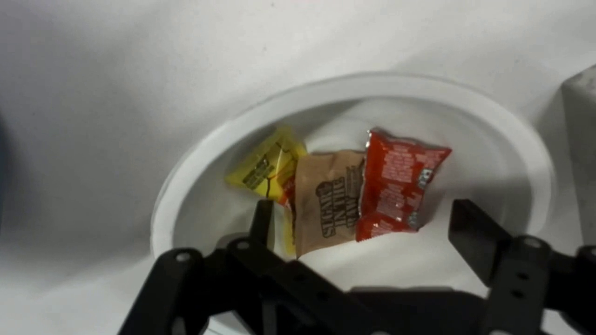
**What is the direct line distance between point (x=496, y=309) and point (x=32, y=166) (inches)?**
7.6 in

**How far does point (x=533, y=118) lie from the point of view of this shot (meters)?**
0.169 m

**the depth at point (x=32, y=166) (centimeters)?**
16.1 cm

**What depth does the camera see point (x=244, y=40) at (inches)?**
5.3 in

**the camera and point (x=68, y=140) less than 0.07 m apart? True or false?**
false

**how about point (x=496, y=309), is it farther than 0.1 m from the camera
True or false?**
false

